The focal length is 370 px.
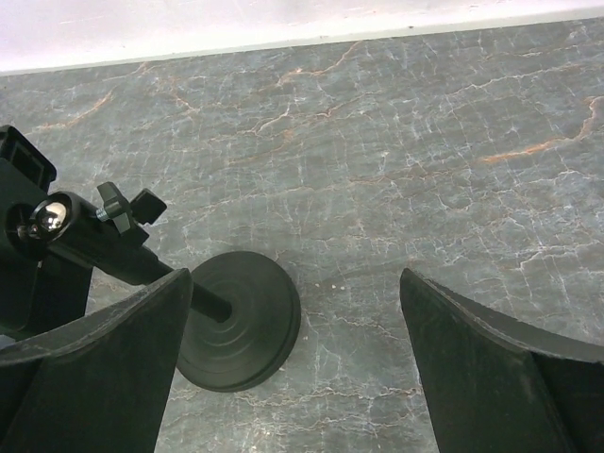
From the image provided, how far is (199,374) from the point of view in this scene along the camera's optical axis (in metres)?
0.275

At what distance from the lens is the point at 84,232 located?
0.155 meters

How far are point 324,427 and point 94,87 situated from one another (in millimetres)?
537

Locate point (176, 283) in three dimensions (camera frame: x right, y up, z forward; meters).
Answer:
(-0.045, -0.020, 0.133)

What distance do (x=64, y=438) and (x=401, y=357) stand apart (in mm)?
223

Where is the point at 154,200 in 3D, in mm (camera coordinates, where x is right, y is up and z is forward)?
(-73, 13, 183)

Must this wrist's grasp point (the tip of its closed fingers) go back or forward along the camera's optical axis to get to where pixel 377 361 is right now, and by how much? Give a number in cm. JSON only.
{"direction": "forward", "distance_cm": 10.8}

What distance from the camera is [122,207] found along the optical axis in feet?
0.523

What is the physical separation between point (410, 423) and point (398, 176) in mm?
192

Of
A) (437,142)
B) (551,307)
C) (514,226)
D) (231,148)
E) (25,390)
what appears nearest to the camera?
(25,390)

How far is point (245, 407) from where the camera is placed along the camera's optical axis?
0.267m

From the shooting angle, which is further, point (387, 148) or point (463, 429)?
point (387, 148)

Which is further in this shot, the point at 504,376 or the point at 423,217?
the point at 423,217

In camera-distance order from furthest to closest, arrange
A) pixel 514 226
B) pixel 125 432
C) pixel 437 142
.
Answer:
pixel 437 142
pixel 514 226
pixel 125 432

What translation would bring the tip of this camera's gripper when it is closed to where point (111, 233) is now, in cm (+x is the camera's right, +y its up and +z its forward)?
(-8.3, 1.8, 1.6)

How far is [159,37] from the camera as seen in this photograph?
0.516 m

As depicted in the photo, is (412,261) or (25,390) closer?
(25,390)

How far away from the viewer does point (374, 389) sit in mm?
250

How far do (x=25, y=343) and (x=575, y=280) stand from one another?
297 millimetres

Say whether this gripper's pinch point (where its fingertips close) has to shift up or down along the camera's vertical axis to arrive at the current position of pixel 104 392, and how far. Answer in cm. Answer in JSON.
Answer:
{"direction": "down", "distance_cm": 1.7}

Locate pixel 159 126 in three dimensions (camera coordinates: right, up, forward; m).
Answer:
(-0.169, 0.121, 0.443)

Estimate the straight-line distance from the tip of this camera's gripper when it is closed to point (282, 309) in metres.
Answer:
0.136

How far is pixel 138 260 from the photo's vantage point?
0.183m

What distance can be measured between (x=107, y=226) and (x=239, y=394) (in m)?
0.171

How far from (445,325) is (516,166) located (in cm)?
24.5

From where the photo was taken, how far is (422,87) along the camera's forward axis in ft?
1.181

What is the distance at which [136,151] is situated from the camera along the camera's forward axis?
0.434 metres
